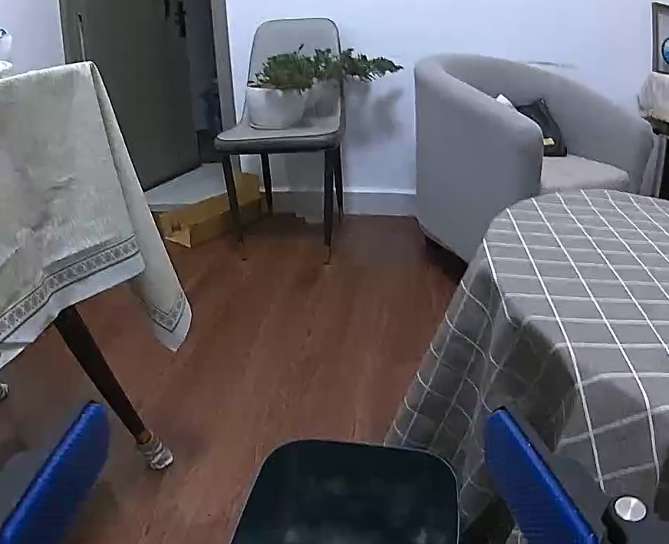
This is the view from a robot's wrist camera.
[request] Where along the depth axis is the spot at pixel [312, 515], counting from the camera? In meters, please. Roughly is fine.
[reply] 0.59 meters
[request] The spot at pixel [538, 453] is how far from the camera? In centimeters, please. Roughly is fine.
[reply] 9 centimeters
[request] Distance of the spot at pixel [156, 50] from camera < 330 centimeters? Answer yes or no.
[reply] yes
